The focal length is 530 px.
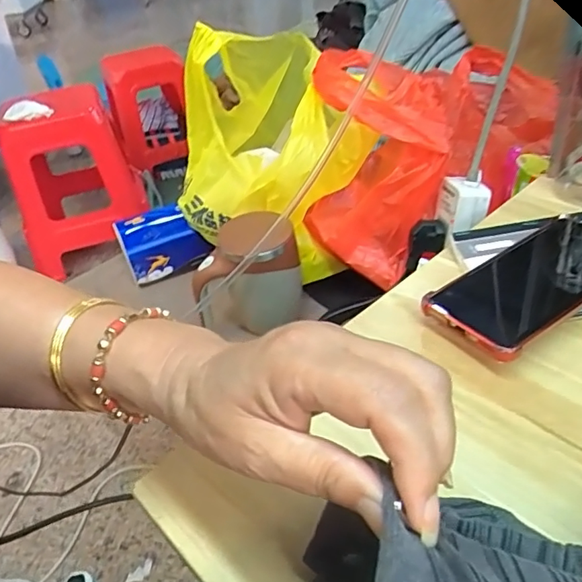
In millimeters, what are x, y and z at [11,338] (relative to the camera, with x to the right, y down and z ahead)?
(-147, 25, 279)

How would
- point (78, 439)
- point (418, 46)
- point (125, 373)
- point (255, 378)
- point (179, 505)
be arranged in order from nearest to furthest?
point (255, 378)
point (125, 373)
point (179, 505)
point (418, 46)
point (78, 439)

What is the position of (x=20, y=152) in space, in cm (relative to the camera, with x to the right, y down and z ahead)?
(-76.8, -39.4, 151.2)

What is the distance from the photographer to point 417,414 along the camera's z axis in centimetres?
17.3

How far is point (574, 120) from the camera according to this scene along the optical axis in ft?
1.564

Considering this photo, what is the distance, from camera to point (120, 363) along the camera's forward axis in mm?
250

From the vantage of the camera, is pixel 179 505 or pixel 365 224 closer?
pixel 179 505

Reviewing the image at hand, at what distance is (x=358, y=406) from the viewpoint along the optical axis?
0.174 metres

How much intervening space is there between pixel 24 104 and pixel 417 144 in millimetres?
1324

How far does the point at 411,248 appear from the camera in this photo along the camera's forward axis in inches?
23.01

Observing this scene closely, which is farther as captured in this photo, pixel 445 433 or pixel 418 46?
pixel 418 46

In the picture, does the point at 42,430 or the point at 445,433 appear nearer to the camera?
the point at 445,433

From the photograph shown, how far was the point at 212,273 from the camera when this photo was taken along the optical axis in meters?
0.605

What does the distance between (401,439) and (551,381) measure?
226mm

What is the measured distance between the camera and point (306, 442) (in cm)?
19.4

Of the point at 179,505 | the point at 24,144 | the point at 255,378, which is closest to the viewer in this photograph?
the point at 255,378

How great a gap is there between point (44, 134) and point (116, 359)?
4.882ft

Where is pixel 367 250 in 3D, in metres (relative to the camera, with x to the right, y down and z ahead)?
(0.091, -0.048, 0.631)

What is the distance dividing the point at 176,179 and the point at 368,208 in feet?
5.600

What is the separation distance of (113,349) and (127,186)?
4.988 feet

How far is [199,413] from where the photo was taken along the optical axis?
215mm

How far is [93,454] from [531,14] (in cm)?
117.2

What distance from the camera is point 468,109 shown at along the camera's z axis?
0.720m
